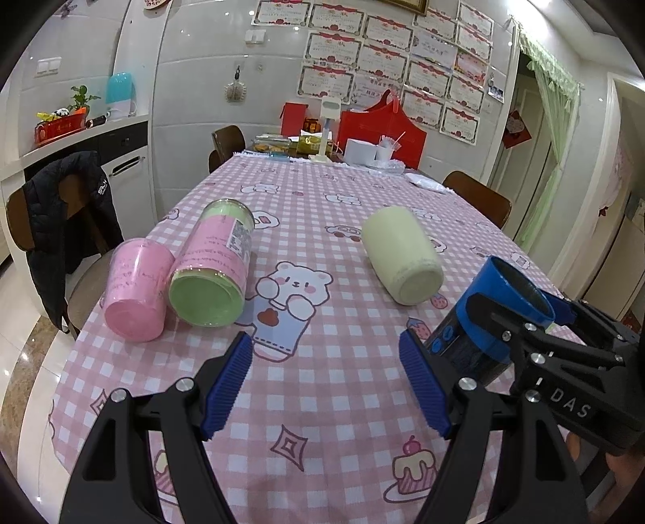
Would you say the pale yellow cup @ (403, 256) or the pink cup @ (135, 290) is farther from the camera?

the pale yellow cup

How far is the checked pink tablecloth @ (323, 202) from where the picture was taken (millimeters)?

476 mm

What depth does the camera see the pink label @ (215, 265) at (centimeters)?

16.8 cm

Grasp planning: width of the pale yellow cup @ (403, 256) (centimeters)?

7.1 cm

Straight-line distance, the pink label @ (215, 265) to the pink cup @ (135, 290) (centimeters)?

6.7 cm

